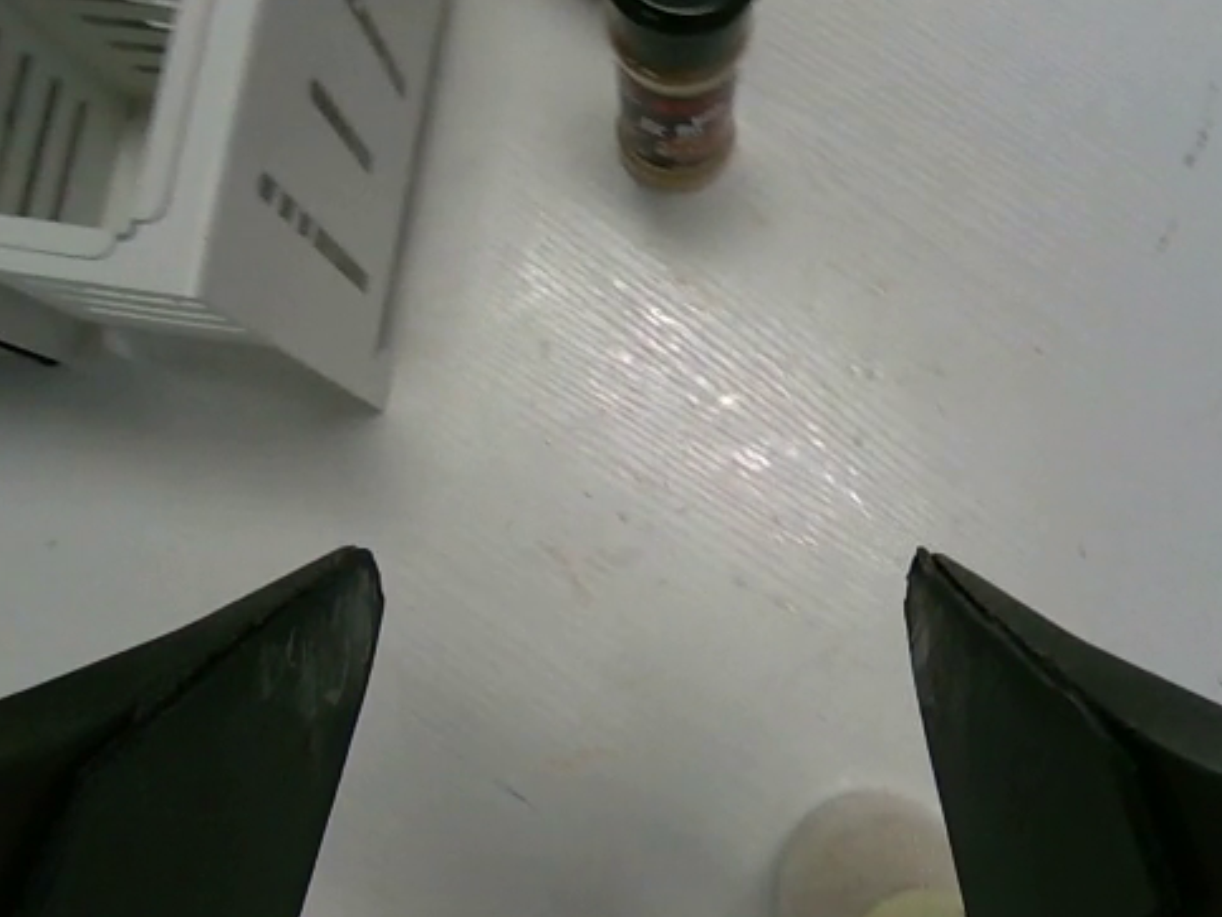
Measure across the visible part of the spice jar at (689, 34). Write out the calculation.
True size ≈ 3.4 cm
Edges: (612, 34), (748, 34)
Apparent size = 748 - 612 = 136 px
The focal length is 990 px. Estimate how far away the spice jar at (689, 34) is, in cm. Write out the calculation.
Distance from the camera = focal length * true size / apparent size = 990 * 3.4 / 136 = 24.8 cm
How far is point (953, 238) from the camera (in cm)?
33.7
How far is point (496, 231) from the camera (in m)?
0.34
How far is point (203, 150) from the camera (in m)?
0.20
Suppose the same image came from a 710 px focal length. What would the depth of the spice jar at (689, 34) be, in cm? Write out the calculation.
Distance from the camera = focal length * true size / apparent size = 710 * 3.4 / 136 = 17.8 cm
